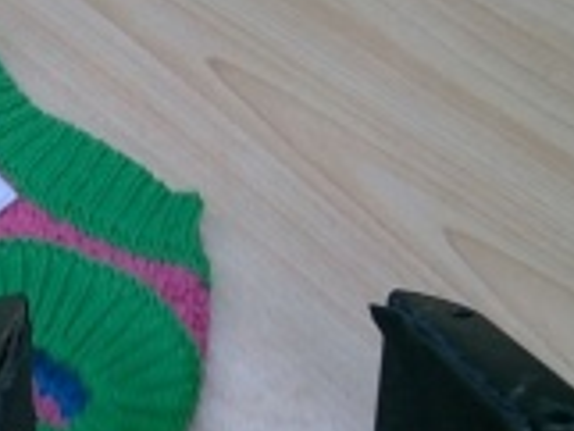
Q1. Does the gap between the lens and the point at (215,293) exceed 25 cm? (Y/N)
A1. N.

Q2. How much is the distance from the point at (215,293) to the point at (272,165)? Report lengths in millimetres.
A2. 40 mm.

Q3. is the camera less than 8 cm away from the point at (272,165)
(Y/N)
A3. N.

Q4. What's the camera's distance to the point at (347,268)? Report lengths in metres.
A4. 0.184 m.

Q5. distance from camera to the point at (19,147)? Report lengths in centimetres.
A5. 18.2 cm.

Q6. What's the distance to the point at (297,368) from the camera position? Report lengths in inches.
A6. 6.6 in.

